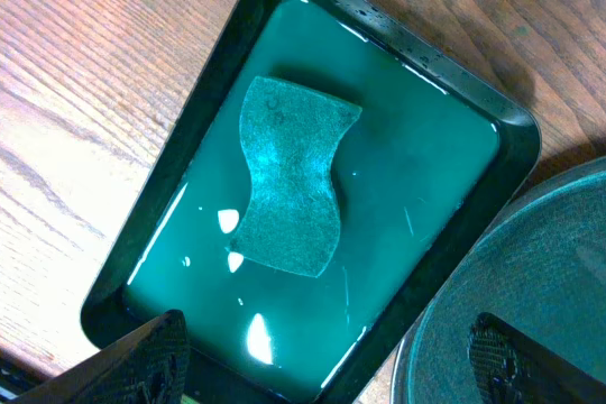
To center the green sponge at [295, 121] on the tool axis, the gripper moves 1.9 cm left and 2.1 cm up.
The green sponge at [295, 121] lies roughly 14.5 cm from the fingertips.
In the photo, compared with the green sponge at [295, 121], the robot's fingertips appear lower.
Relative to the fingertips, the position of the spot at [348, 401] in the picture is lower.
